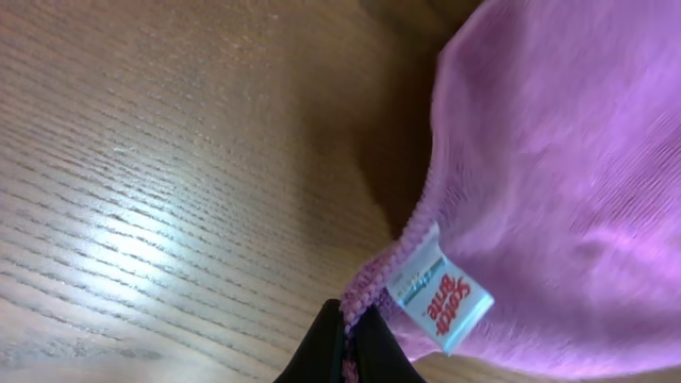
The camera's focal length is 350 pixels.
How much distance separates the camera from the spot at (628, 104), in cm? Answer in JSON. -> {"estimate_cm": 17.5}
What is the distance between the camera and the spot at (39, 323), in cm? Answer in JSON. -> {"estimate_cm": 14.7}
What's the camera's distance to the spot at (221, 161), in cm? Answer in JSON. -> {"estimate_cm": 15.1}
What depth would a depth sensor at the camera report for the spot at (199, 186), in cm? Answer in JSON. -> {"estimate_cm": 15.1}
